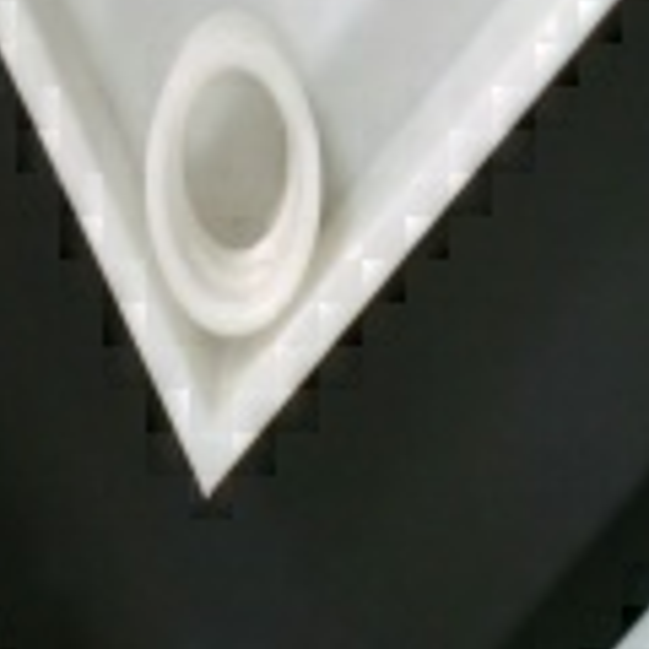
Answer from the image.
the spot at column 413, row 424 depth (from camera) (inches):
7.7
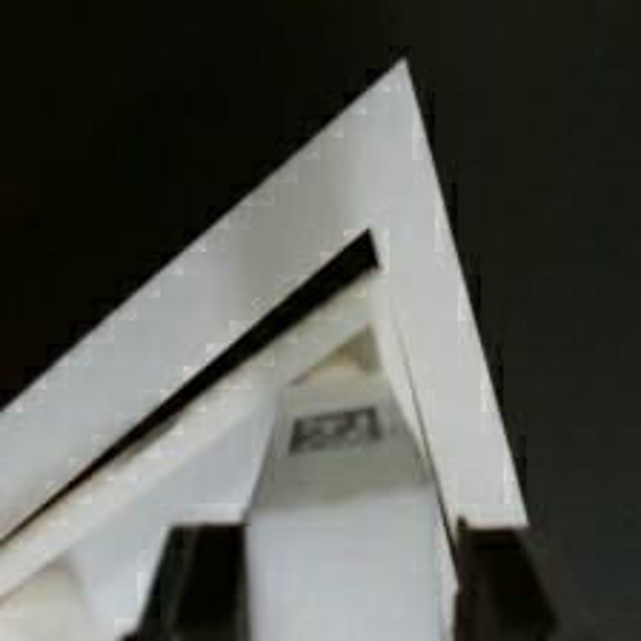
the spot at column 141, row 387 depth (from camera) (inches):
5.3
